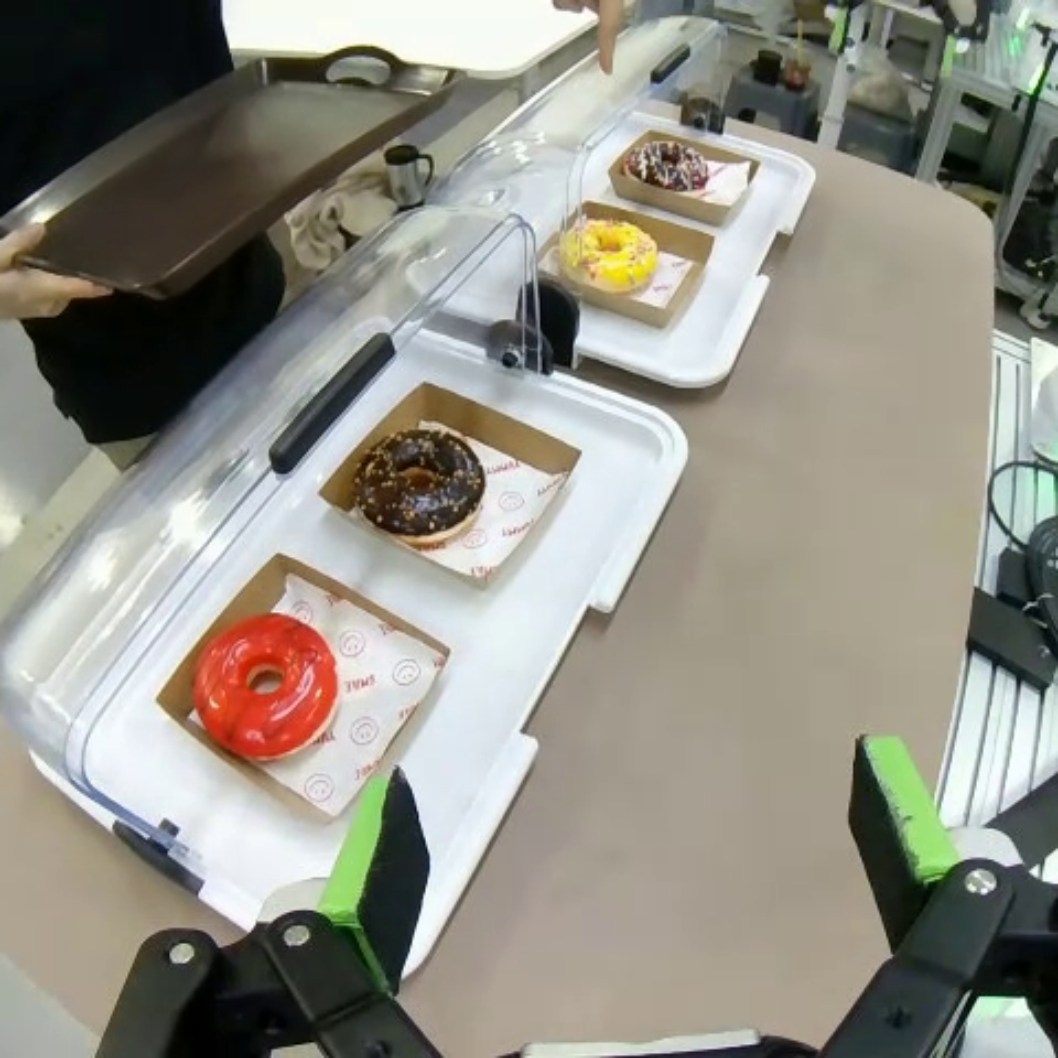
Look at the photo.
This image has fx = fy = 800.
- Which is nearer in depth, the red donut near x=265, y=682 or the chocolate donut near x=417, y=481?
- The red donut.
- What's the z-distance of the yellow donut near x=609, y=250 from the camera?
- Around 31.6 inches.
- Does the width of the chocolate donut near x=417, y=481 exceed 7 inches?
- No.
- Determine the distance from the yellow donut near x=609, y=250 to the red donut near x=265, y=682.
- Around 22.4 inches.
